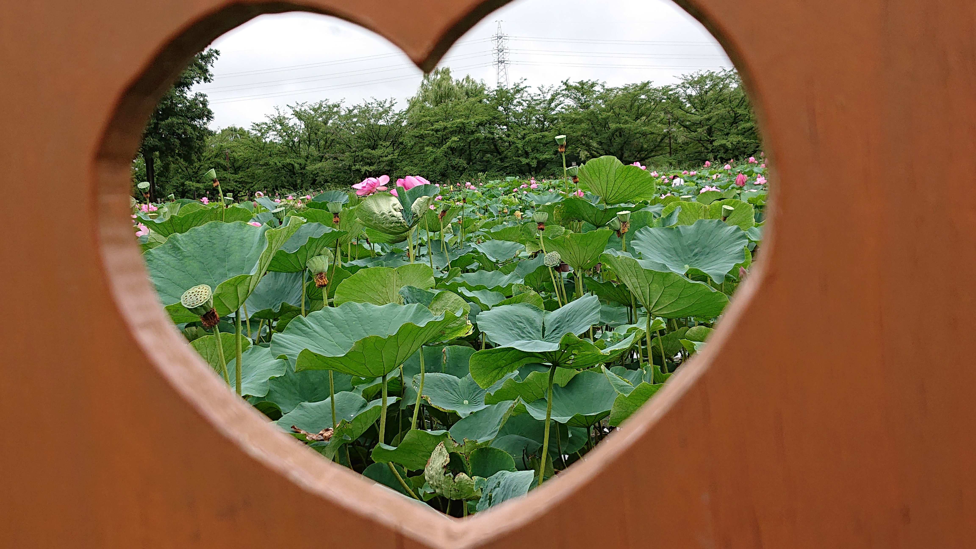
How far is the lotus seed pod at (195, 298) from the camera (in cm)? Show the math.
Endpoints: (180, 300), (213, 300)
Physical span ≈ 9.8 cm
Apparent span = 213 - 180 = 33 px
Focal length ≈ 920 px
Depth = focal length · physical span / apparent span = 920 · 9.8 / 33 = 273.2 cm
